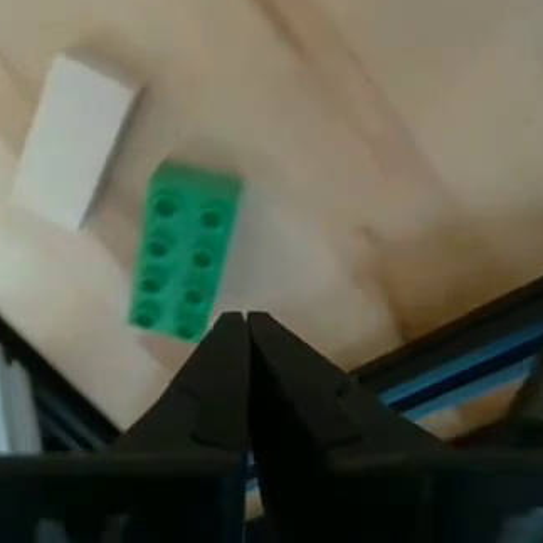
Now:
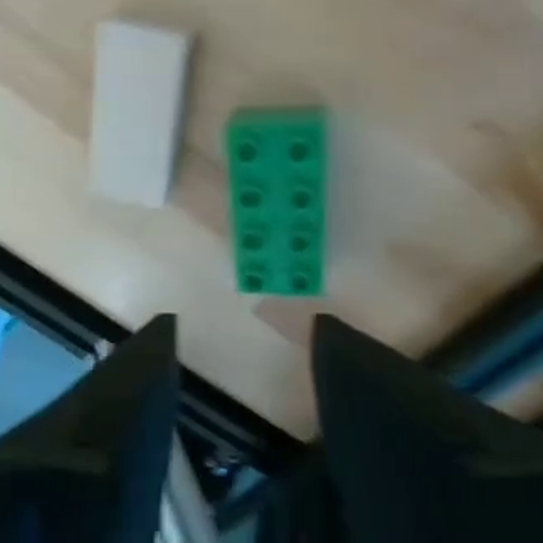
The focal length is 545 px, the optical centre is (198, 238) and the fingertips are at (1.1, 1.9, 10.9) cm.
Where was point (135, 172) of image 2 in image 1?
[57, 194]
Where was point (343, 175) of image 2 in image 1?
[244, 242]
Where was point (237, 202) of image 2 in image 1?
[145, 248]
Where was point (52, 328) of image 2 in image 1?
out of view
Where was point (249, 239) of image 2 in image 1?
[149, 283]
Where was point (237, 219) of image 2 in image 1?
[142, 262]
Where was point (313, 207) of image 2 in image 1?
[211, 269]
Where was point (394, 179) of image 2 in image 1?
[287, 255]
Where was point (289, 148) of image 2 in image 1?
[203, 214]
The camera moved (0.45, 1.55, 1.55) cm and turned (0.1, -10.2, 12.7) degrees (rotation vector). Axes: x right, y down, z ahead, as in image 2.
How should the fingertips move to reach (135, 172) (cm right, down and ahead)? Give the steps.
Same point in image 1: (57, 194)
Lens distortion: small
Corrected for the turn = (57, 194) rotated by (-0.1, 10.2, -12.7) degrees = (150, 217)
Parallax in y = 217 - 172 = 45 px
Pixels from centre = 217 - 238 = -21 px
Depth = (focal length * move down - pixels from centre * move ahead) / parallax = (545 * 1.55 - (-21) * 1.55) / 45 = (844.75 - (-32.55)) / 45 = 877.3 / 45 = 19.5 cm
Right of the camera = (x - centre x) * depth / focal length = (135 - 198) * 19.5 / 545 = -2.3 cm
Down from the camera = (y - centre y) * depth / focal length = (172 - 238) * 19.5 / 545 = -2.4 cm
Offset = (right, down, depth) - fingertips = (-2.3, -2.4, 19.5) - (1.1, 1.9, 10.9) = (-3.4, -4.3, 8.6) cm
Would closing now pinch that exact spot? no
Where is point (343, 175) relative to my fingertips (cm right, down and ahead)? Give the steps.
Same point in image 1: (244, 242)
Lens distortion: small
Corrected for the turn = (244, 242) rotated by (-0.1, 10.2, -12.7) degrees = (343, 222)
Parallax in y = 222 - 175 = 47 px
Pixels from centre = 222 - 238 = -16 px
Depth = (focal length * move down - pixels from centre * move ahead) / parallax = (545 * 1.55 - (-16) * 1.55) / 47 = (844.75 - (-24.8)) / 47 = 869.55 / 47 = 18.5 cm
Right of the camera = (x - centre x) * depth / focal length = (343 - 198) * 18.5 / 545 = 4.9 cm
Down from the camera = (y - centre y) * depth / focal length = (175 - 238) * 18.5 / 545 = -2.1 cm
Offset = (right, down, depth) - fingertips = (4.9, -2.1, 18.5) - (1.1, 1.9, 10.9) = (3.8, -4.0, 7.6) cm
Would closing now pinch that exact spot? no
